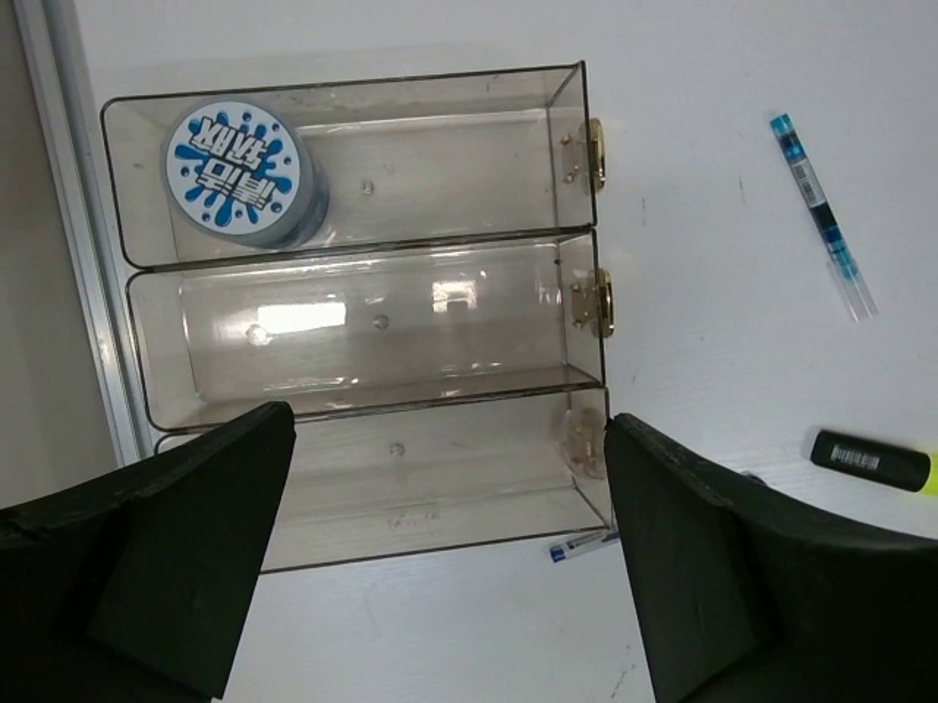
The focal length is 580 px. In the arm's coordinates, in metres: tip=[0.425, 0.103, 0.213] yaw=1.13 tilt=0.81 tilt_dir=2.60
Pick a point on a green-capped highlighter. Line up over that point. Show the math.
Green-capped highlighter: pixel (881, 462)
Where the gripper would land: (427, 359)
Error right in the image: about 0.296 m
Error up in the image: about -0.067 m
Image right, in the arm's axes = (cos(yaw), sin(yaw)) = (cos(1.13), sin(1.13)) = (0.427, 0.904)
Image up, in the arm's axes = (-sin(yaw), cos(yaw)) = (-0.904, 0.427)
Move = error right * image right + error up * image up = 0.296 * (0.427, 0.904) + (-0.067) * (-0.904, 0.427) = (0.187, 0.239) m
Target = tip + move = (0.425, 0.103) + (0.187, 0.239) = (0.612, 0.342) m
Length of the move = sqrt(0.187^2 + 0.239^2) = 0.303 m
Already lined up (within 0.02 m)? 0.303 >= 0.02, so no
